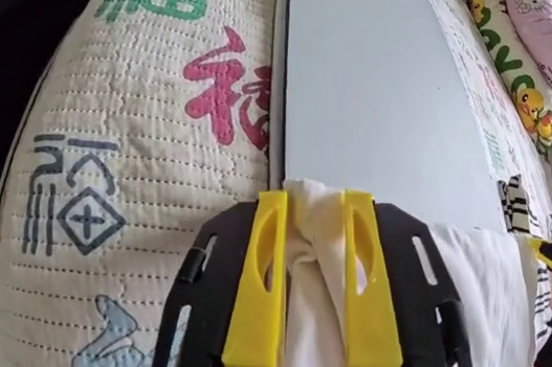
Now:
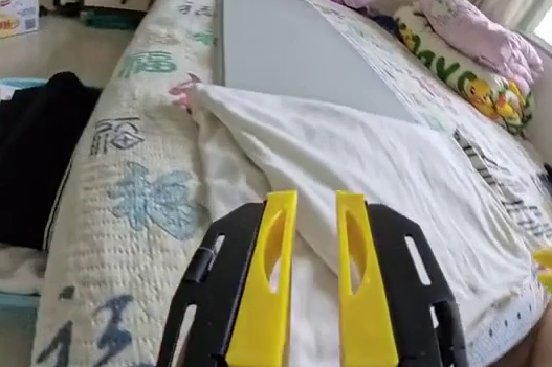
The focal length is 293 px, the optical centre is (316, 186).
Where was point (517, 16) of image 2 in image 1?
out of view
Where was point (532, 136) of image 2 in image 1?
out of view
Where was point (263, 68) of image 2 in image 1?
[341, 37]
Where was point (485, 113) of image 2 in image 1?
[525, 125]
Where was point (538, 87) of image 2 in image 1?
out of view
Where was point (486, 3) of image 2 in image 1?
out of view
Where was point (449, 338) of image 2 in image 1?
on the gripper
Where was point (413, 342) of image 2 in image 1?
on the gripper
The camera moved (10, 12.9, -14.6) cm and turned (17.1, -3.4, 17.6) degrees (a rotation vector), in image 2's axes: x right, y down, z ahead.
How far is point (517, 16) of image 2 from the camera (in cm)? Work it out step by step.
Match in image 1: out of view, so can't triangulate
Depth by eye: about 151.6 cm
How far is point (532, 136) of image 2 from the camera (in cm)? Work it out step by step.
Match in image 1: out of view, so can't triangulate
Depth by eye: about 147.9 cm
